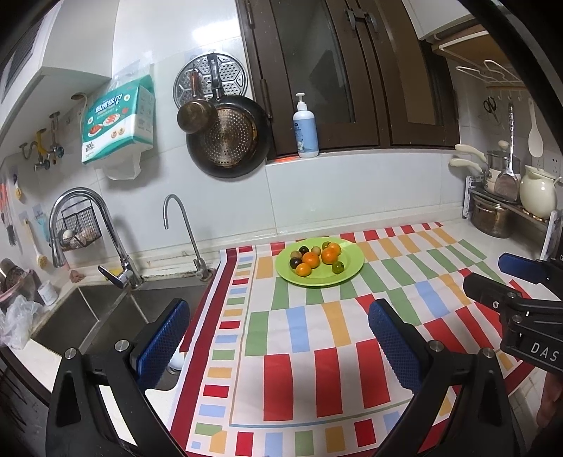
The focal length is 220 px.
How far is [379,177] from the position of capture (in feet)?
1.89

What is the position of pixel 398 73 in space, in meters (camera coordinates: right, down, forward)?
(0.396, -0.550, 0.478)

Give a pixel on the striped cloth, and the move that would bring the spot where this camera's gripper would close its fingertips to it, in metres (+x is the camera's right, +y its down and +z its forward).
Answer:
[317,352], offset (0.060, 0.144, 0.174)

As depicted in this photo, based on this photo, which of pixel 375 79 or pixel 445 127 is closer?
pixel 375 79

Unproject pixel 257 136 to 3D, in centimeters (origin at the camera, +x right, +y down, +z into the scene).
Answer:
(-5.2, -25.2, 48.6)

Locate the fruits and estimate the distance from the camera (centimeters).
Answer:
(311, 260), 50.1 centimeters

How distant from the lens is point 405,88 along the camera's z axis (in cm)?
50.6

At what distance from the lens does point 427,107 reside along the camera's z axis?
0.53 meters

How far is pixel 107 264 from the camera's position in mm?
674

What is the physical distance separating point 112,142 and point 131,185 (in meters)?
0.19

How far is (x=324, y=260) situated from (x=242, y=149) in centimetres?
33.8

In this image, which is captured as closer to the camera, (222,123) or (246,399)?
(246,399)

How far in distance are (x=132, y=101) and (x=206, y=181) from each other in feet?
1.06

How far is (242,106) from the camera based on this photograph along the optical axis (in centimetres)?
45.2

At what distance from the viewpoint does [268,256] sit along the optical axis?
0.61 meters

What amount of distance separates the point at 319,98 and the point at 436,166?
1.456 feet

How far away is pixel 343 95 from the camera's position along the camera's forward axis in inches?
21.26

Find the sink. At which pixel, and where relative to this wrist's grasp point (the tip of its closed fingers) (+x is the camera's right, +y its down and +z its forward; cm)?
[116,316], offset (-47.7, 19.4, 34.1)

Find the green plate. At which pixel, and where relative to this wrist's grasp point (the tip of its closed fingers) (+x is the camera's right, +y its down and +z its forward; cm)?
(352, 262), offset (17.6, 2.2, 36.5)

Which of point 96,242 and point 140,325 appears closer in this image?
point 140,325

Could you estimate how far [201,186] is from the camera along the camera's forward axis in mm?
576
